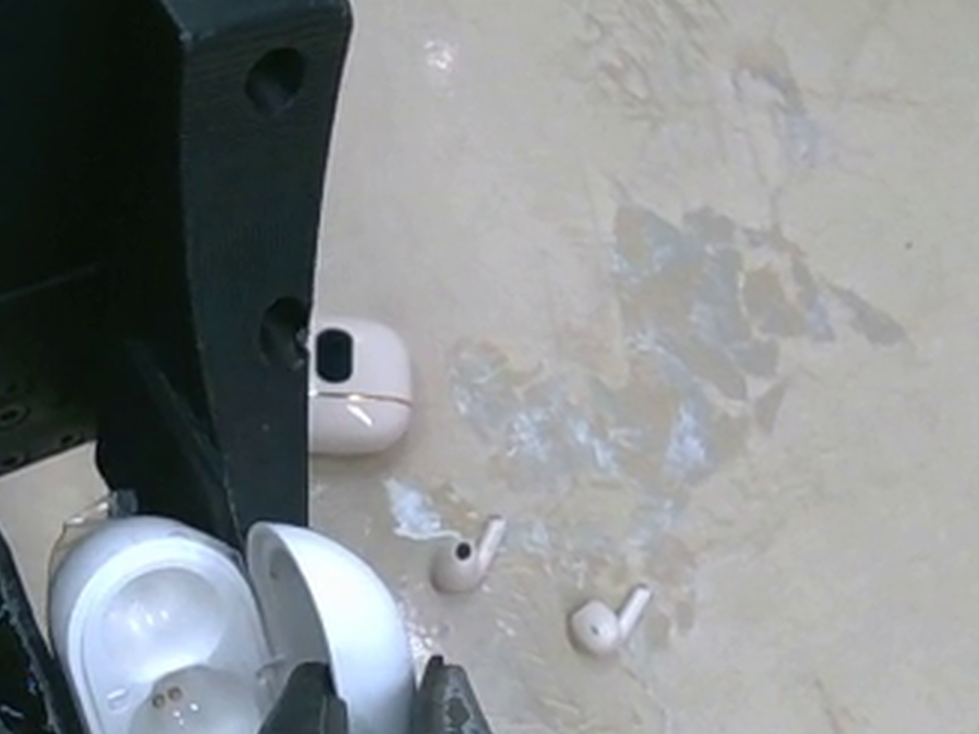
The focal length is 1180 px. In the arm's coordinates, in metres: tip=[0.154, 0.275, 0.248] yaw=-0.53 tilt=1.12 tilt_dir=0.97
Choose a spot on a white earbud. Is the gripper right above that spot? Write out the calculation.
White earbud: at (600, 630)
Spot straight below the gripper: (384, 687)
Offset right in the image: about 0.099 m
Offset up in the image: about 0.044 m
Image right, in the arm's axes = (cos(yaw), sin(yaw)) = (cos(-0.53), sin(-0.53)) = (0.863, -0.506)
Image up, in the arm's axes = (-sin(yaw), cos(yaw)) = (0.506, 0.863)
Move = offset right * image right + offset up * image up = 0.099 * (0.863, -0.506) + 0.044 * (0.506, 0.863) = (0.108, -0.012) m
New position = tip + move = (0.154, 0.275) + (0.108, -0.012) = (0.262, 0.263) m
Length of the move = sqrt(0.108^2 + (-0.012)^2) = 0.109 m
Lined up (within 0.02 m)? 0.109 >= 0.02, so no
